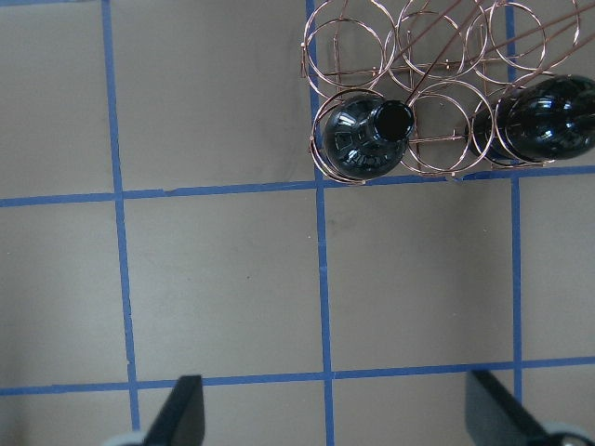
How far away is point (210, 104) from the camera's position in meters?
0.517

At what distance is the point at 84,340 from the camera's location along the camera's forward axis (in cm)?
53.7

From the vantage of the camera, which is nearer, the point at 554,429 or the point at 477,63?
the point at 477,63

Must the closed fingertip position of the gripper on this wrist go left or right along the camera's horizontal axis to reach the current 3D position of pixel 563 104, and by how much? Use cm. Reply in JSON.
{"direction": "right", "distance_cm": 20.2}

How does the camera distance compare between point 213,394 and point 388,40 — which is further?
point 213,394

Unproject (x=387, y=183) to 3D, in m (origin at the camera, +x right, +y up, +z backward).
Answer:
(0.103, 0.045, -0.524)

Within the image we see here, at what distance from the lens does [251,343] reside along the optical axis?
0.538 m

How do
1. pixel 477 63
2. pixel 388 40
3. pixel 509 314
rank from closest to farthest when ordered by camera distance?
pixel 477 63 < pixel 388 40 < pixel 509 314

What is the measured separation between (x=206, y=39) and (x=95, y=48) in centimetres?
13.4

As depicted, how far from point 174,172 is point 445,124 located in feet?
1.095

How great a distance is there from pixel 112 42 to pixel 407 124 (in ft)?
1.348

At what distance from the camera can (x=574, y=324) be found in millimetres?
536

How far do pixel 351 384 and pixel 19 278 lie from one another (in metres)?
0.435

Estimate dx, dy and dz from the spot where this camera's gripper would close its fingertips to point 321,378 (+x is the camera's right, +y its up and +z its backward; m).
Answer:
(0.012, -0.140, -0.382)

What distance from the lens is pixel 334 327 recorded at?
53.7cm

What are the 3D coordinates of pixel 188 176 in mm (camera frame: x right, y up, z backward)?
(-140, 54, -523)

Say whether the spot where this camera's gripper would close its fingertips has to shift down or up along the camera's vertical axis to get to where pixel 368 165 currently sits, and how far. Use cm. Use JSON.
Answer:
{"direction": "up", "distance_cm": 10.4}

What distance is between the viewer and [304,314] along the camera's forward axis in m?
0.536

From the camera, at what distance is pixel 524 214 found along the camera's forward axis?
1.727ft

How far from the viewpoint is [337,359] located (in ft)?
1.771

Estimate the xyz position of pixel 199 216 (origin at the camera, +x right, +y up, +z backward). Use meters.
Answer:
(-0.127, 0.004, -0.526)

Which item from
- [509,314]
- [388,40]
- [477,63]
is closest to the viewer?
[477,63]

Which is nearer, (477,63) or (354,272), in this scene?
(477,63)

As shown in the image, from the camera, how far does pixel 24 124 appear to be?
0.517 meters

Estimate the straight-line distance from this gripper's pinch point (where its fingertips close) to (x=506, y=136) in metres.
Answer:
0.333

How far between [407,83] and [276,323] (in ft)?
1.100

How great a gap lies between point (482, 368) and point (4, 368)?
0.605 meters
